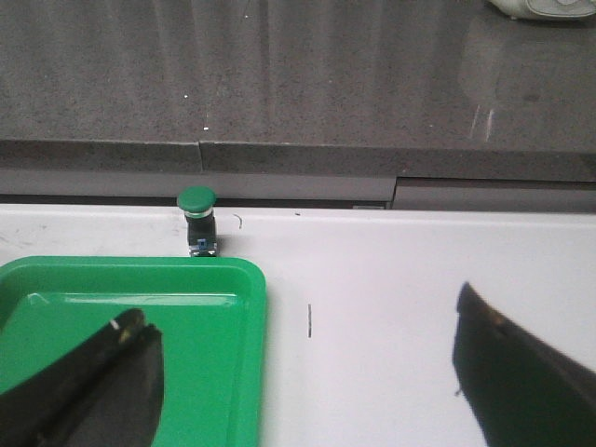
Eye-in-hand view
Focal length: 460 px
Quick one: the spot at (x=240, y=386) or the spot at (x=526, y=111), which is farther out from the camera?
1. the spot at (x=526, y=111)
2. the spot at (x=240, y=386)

1

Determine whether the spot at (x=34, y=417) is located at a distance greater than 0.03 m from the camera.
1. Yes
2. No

1

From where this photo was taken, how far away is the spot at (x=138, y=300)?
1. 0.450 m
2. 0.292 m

1

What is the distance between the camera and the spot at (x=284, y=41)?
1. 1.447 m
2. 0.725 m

2

